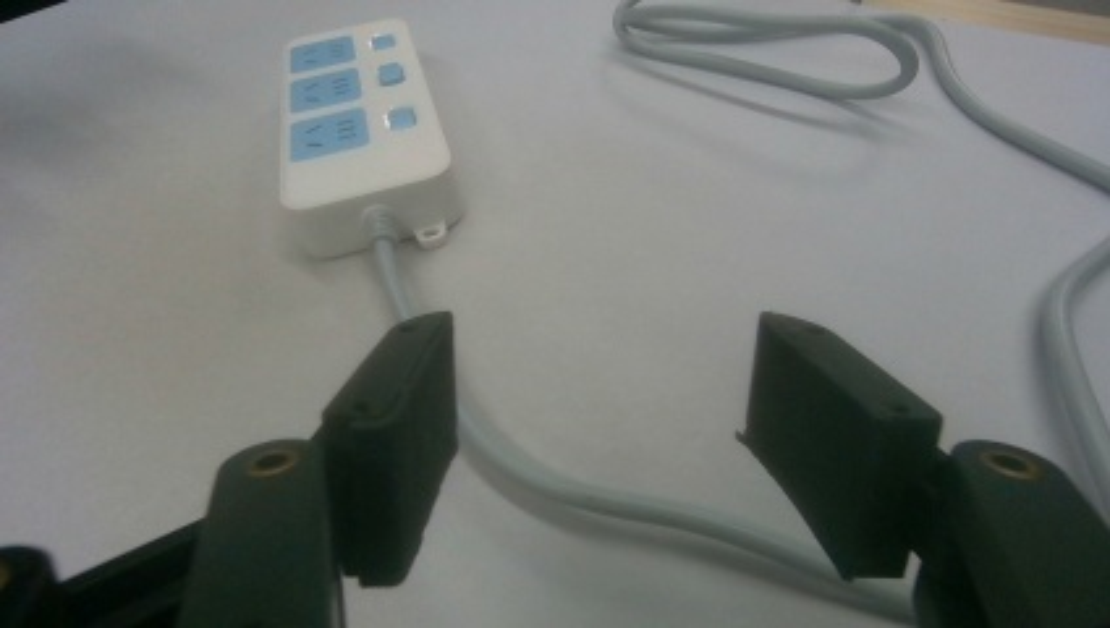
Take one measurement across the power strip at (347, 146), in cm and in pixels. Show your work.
True size ~ 6.9 cm
Edges: (281, 160), (439, 127)
Size in pixels = sqrt((439 - 281)**2 + (160 - 127)**2) = 161 px
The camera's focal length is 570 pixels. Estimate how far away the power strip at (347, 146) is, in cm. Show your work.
Distance from the camera = focal length * true size / size in pixels = 570 * 6.9 / 161 = 24.4 cm
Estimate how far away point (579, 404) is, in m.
0.191
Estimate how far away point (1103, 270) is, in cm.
21.2
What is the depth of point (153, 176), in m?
0.295
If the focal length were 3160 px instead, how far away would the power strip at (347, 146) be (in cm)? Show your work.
Distance from the camera = focal length * true size / size in pixels = 3160 * 6.9 / 161 = 135.4 cm
